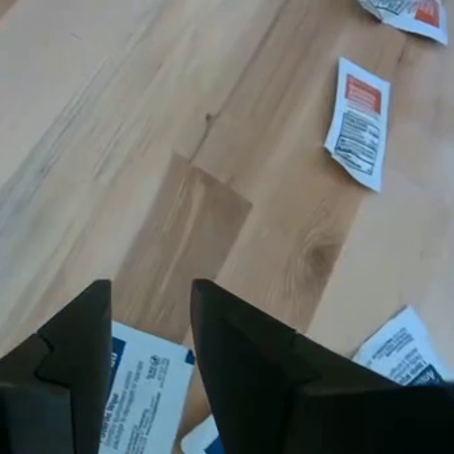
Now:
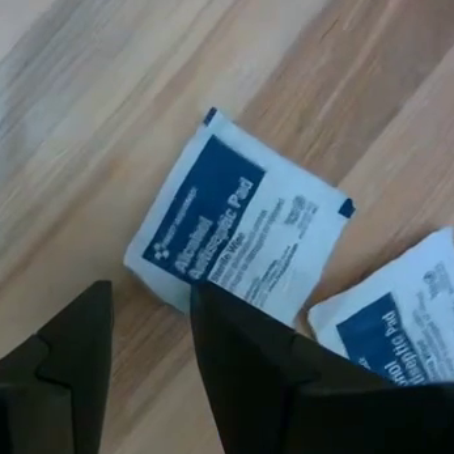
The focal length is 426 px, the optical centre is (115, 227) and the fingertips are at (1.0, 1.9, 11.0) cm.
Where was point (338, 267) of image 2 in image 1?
[194, 405]
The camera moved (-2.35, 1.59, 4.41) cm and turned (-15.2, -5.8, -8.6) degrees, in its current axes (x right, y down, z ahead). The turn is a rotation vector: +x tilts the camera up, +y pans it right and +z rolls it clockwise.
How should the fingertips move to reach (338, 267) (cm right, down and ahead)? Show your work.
Match in image 1: (194, 405)
Lens distortion: small
Without the rotation = (194, 405) rotated by (15.2, 5.8, 8.6) degrees = (214, 298)
Parallax in x = 214 − 338 = -124 px
Pixels from centre = 214 − 115 = 99 px
Depth = (focal length × move right − pixels from centre × move ahead) / parallax = (426 × (-2.35) − 99 × 4.41) / (-124) = (-1001.1 − 436.59) / (-124) = -1437.69 / (-124) = 11.6 cm
Right of the camera = (x − centre x) × depth / focal length = (338 − 115) × 11.6 / 426 = 6.1 cm
Down from the camera = (y − centre y) × depth / focal length = (267 − 227) × 11.6 / 426 = 1.1 cm
Offset = (right, down, depth) − fingertips = (6.1, 1.1, 11.6) − (1.0, 1.9, 11.0) = (5.1, -0.8, 0.6) cm
Between the fingers? no
